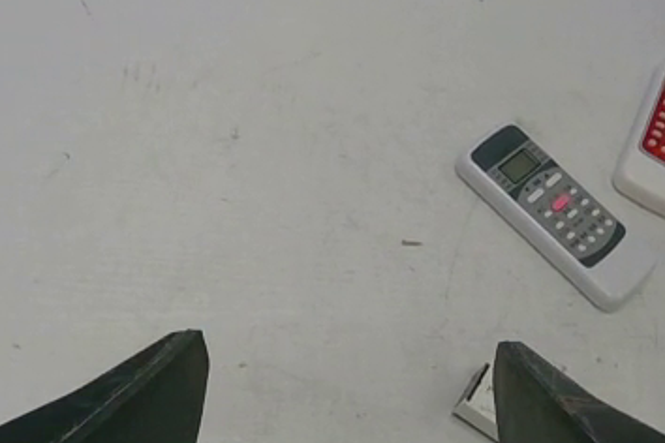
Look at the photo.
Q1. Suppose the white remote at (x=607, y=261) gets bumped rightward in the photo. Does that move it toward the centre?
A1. no

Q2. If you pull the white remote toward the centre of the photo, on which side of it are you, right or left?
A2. left

